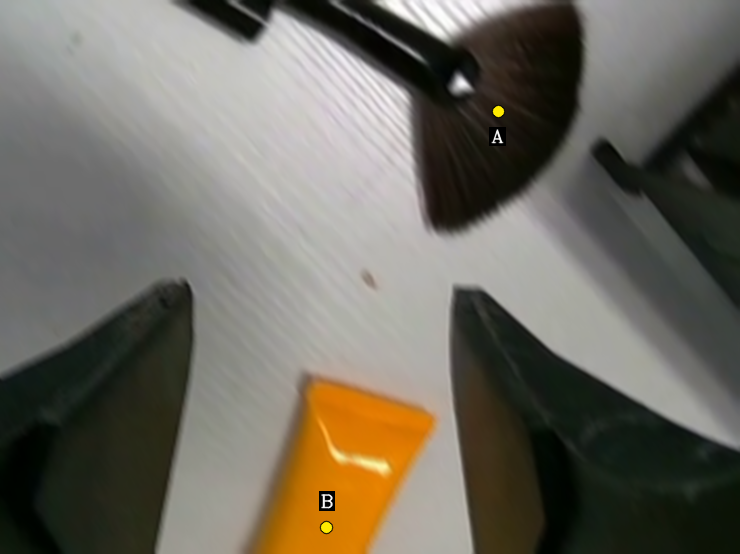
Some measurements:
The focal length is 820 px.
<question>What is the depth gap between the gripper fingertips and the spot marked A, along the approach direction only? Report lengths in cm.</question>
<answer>10.5 centimetres</answer>
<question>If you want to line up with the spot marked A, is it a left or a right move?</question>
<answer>right</answer>
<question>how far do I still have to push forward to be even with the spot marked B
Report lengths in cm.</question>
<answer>0.8 centimetres</answer>
